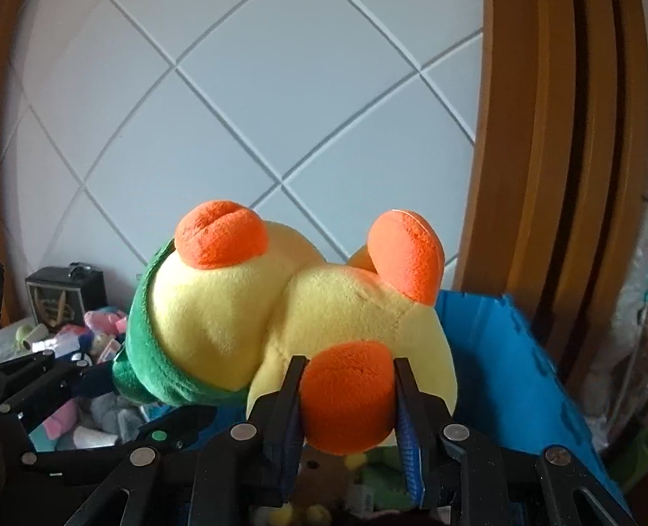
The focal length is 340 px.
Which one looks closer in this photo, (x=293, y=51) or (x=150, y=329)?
(x=150, y=329)

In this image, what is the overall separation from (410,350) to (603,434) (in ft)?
3.104

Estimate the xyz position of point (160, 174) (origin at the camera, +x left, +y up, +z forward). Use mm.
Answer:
(418, 227, 783)

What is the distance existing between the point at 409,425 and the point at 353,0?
0.867 meters

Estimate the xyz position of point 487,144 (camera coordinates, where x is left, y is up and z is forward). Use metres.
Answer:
(-0.334, 0.251, 0.623)

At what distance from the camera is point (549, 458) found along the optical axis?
2.22 inches

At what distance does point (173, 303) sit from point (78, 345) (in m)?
0.704

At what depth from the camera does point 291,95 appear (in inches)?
28.26

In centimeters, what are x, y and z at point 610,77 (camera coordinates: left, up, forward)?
(-66.2, 45.8, 50.1)

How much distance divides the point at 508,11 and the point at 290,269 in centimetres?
78.8

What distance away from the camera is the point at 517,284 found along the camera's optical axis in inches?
26.65

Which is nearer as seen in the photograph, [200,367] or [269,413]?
[269,413]

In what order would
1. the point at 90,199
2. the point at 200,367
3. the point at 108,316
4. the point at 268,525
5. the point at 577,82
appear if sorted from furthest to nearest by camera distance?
the point at 90,199, the point at 108,316, the point at 577,82, the point at 268,525, the point at 200,367

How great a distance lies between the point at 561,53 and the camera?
1.644 ft

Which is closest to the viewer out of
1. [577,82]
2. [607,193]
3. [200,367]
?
[200,367]

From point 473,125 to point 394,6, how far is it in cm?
35.4

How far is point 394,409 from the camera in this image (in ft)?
0.323

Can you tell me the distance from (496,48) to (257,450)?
79.0 cm

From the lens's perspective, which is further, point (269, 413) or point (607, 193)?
point (607, 193)

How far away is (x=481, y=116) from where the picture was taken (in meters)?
0.632

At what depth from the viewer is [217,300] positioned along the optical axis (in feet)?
0.435

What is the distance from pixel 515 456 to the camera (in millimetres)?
63

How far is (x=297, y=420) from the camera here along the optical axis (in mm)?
90
